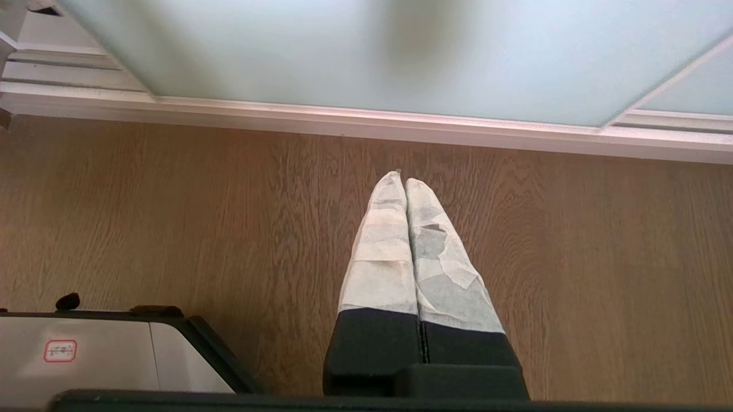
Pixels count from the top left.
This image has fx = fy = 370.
> Tell me the distance from the viewpoint to the spot at pixel column 364, row 26. (Unit: inches) Just the number.
18.3
> Next, the distance between the spot at pixel column 364, row 26 and the spot at pixel column 306, row 293. (Unit: inches) Just the number.
18.4
> Give me the range from the camera to the spot at pixel column 587, row 349. (Unit: inches) Just the number.
27.4
> What is the depth value of the spot at pixel column 713, row 335 (inches)? Just the number.
28.2
> The spot at pixel column 690, row 23 — depth (inches)? Just the number.
16.5
> For the spot at pixel column 107, row 187 and the spot at pixel column 574, row 57, which is farther from the camera?
spot at pixel column 107, row 187
> Estimate how far the spot at pixel column 587, row 349 lies from the spot at pixel column 690, row 23 in the physical scene. (Unit: inches) Just the number.
22.0
